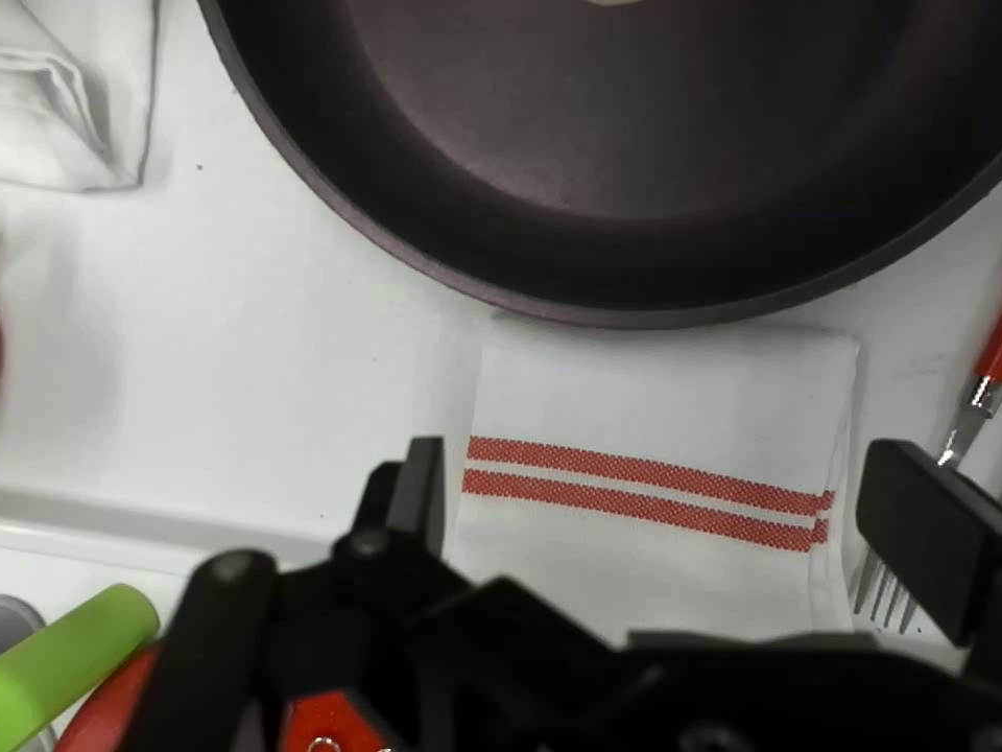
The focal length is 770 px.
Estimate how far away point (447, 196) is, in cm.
29.3
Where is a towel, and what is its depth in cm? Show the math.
Position in the image: (650, 401)
Opposite edges: (462, 472), (842, 489)
Apparent size = sqrt((842 - 462)^2 + (489 - 472)^2) = 380 px
Physical size: about 14.8 cm
Distance from the camera = focal length * physical size / apparent size = 770 * 14.8 / 380 = 30.0 cm
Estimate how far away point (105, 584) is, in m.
0.338
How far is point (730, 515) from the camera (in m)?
0.299
